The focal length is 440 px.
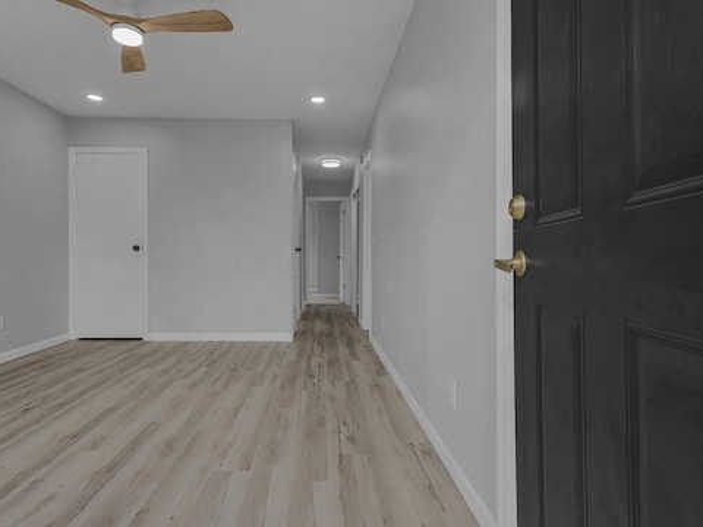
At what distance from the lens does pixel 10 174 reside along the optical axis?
147 inches

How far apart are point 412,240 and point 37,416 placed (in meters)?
2.38

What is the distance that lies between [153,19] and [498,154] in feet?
7.25

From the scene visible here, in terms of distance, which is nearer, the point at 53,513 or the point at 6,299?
the point at 53,513

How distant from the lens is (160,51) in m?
3.22

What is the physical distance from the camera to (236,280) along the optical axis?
4795mm

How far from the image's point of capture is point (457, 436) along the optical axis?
174 centimetres

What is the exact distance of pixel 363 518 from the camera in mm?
1493

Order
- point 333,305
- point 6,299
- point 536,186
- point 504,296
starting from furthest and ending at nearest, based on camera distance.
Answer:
point 333,305 > point 6,299 > point 504,296 > point 536,186

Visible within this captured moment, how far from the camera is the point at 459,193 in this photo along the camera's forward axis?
5.67 feet

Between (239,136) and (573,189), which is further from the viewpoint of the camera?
(239,136)

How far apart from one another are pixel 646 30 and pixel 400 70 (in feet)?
8.96

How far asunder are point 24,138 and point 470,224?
4.36 m

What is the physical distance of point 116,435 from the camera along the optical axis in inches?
83.5

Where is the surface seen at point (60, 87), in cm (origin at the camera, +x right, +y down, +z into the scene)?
(-265, -160, 381)

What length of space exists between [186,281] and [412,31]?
342 cm

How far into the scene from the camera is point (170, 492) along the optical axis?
63.4 inches

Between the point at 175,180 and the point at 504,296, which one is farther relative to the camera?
the point at 175,180

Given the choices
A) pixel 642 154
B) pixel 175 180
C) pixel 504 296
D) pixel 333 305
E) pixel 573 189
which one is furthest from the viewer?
pixel 333 305

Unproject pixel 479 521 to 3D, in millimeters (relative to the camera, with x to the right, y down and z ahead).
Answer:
(421, 858, 1475)

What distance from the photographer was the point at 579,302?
767mm

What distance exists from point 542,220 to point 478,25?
3.15 feet

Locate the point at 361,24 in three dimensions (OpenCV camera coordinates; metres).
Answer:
(0.06, -1.59, 2.90)
